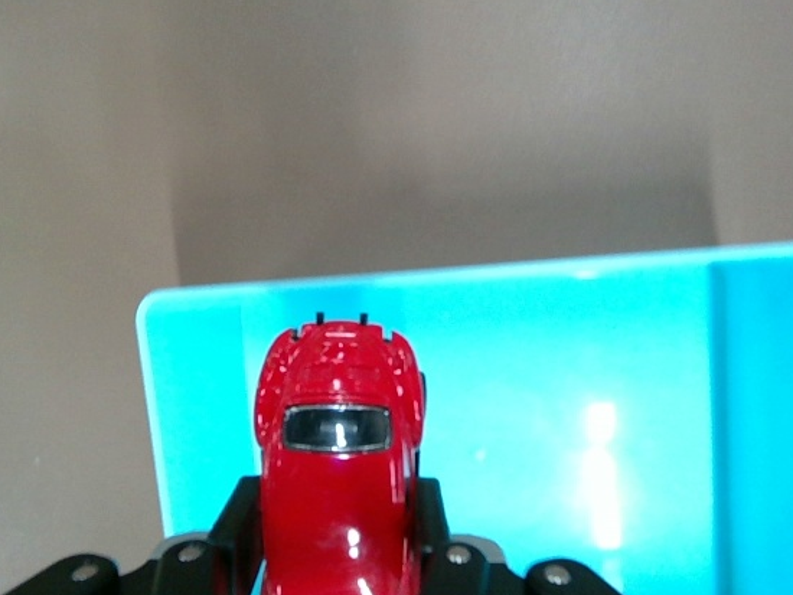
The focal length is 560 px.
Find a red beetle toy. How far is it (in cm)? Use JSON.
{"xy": [339, 493], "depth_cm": 13.2}
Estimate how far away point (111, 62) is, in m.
0.346
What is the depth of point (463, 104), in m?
0.321
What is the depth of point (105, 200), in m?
0.356
